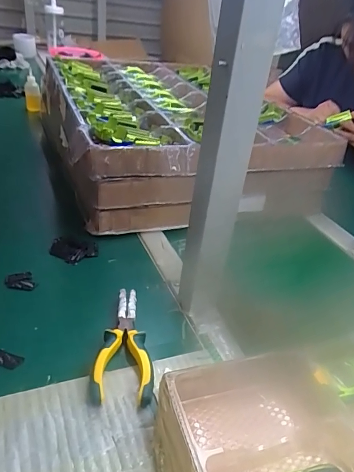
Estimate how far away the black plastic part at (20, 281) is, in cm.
52.3
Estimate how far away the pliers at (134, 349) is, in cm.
44.8
